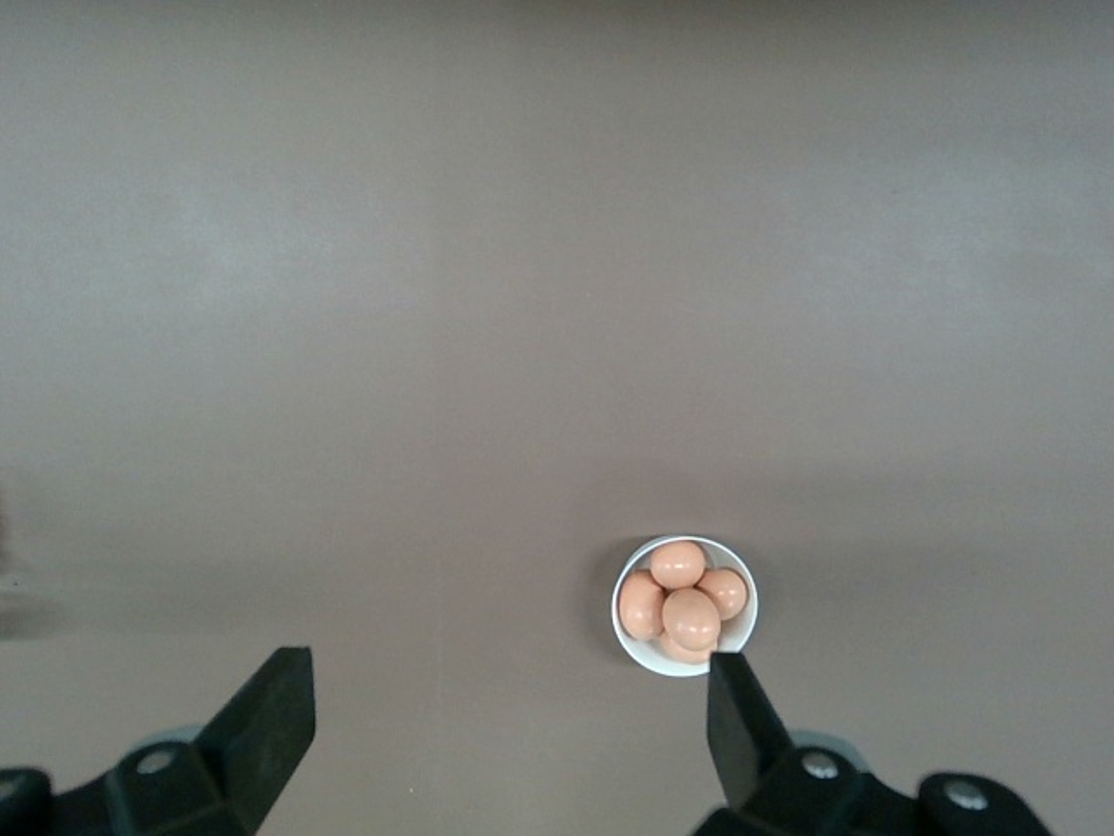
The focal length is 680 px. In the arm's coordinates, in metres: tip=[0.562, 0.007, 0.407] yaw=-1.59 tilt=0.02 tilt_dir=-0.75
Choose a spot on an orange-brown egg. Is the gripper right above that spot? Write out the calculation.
Orange-brown egg: pixel (639, 596)
Going straight down, the gripper lands at: (537, 443)
Error right in the image ≈ 0.081 m
Error up in the image ≈ -0.121 m
Image right, in the arm's axes = (cos(yaw), sin(yaw)) = (cos(-1.59), sin(-1.59)) = (-0.019, -1.000)
Image up, in the arm's axes = (-sin(yaw), cos(yaw)) = (1.000, -0.019)
Move = error right × image right + error up × image up = 0.081 × (-0.019, -1.000) + (-0.121) × (1.000, -0.019) = (-0.123, -0.079) m
New position = tip + move = (0.562, 0.007) + (-0.123, -0.079) = (0.439, -0.072) m
Distance to move = √((-0.123)² + (-0.079)²) = 0.146 m
Lined up (within 0.02 m)? 0.146 ≥ 0.02, so no
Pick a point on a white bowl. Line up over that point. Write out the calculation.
White bowl: pixel (737, 631)
Going straight down, the gripper lands at: (537, 443)
Error right in the image ≈ 0.161 m
Error up in the image ≈ -0.153 m
Image right, in the arm's axes = (cos(yaw), sin(yaw)) = (cos(-1.59), sin(-1.59)) = (-0.019, -1.000)
Image up, in the arm's axes = (-sin(yaw), cos(yaw)) = (1.000, -0.019)
Move = error right × image right + error up × image up = 0.161 × (-0.019, -1.000) + (-0.153) × (1.000, -0.019) = (-0.156, -0.158) m
New position = tip + move = (0.562, 0.007) + (-0.156, -0.158) = (0.406, -0.151) m
Distance to move = √((-0.156)² + (-0.158)²) = 0.222 m
Lined up before moving (within 0.02 m)? 0.222 ≥ 0.02, so no
